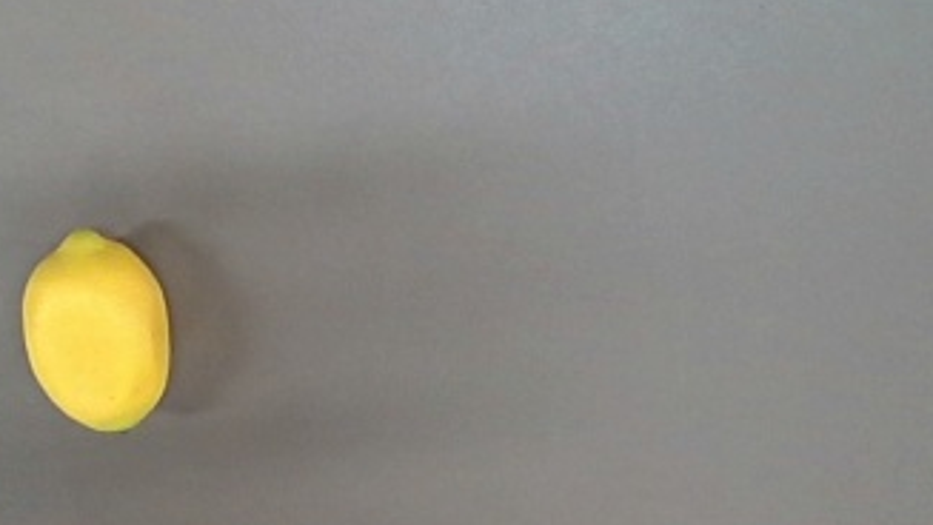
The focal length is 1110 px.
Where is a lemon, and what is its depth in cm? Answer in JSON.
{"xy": [98, 326], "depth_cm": 47.8}
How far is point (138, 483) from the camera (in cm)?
55.4
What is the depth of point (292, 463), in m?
0.546
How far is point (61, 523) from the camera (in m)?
0.563
